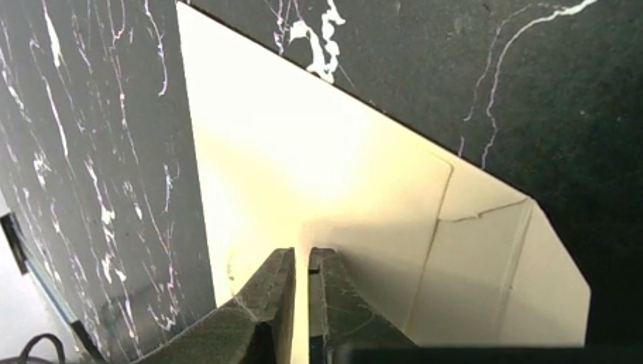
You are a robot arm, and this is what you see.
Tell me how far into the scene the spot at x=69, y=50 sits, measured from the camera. Approximately 26.0 centimetres.
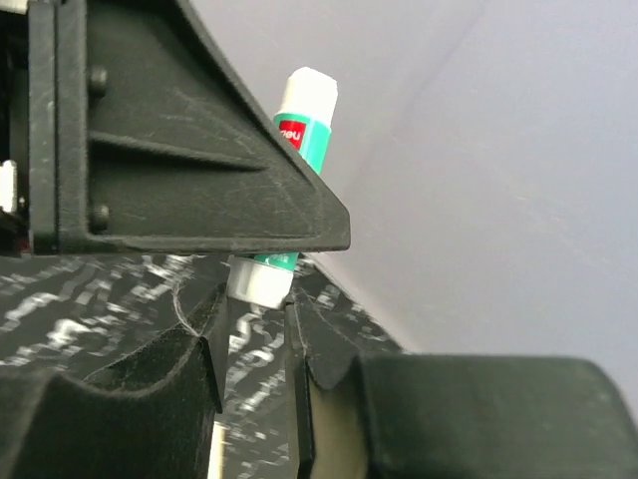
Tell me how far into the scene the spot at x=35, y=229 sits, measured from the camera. Approximately 7.5 centimetres.
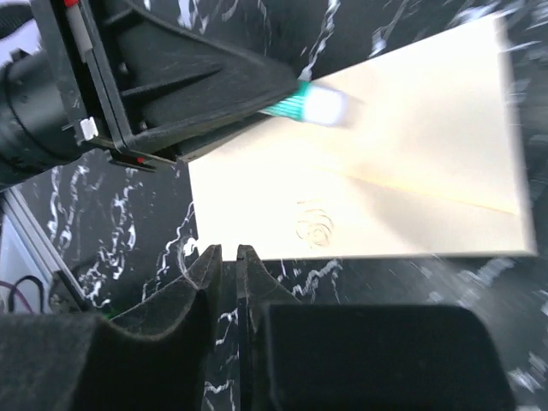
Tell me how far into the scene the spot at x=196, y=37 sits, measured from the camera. Approximately 17.1 centimetres.
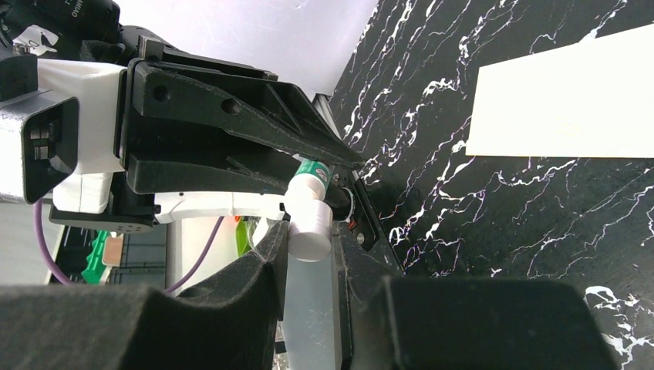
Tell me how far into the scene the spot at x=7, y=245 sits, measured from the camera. Approximately 244.6 centimetres.
